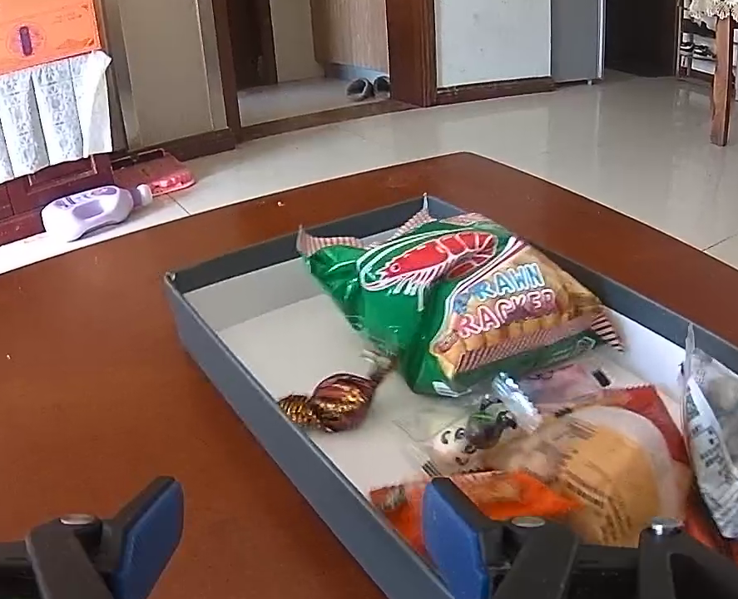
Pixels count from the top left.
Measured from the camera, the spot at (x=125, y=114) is 2.0m away.
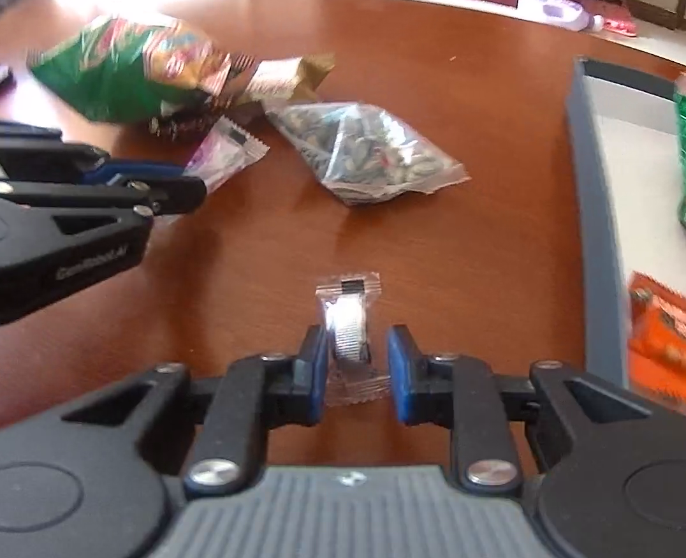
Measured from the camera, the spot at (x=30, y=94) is 0.3m away.
